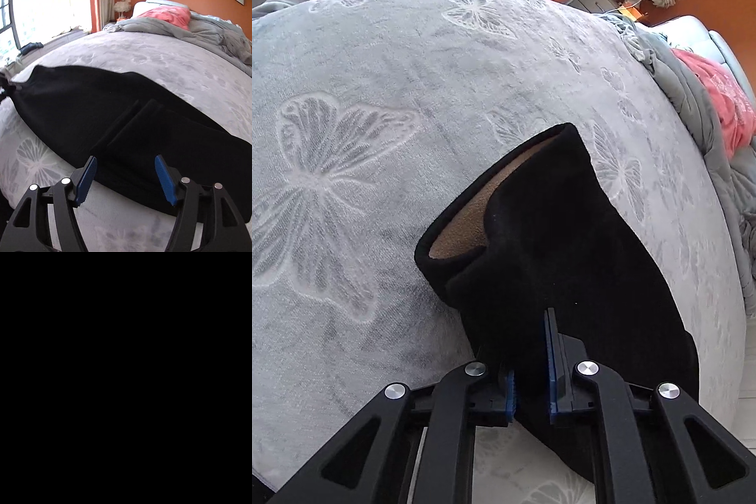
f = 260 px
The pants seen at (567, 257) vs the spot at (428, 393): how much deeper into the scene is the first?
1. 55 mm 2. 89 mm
2
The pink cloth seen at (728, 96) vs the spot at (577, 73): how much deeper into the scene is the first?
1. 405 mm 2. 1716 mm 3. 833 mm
1
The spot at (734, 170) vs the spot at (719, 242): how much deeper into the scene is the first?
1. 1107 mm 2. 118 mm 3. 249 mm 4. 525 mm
3
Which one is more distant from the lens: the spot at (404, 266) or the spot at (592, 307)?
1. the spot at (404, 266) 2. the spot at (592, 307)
2
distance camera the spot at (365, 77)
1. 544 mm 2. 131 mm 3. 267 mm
2
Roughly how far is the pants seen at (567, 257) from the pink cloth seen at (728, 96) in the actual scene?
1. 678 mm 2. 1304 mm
2
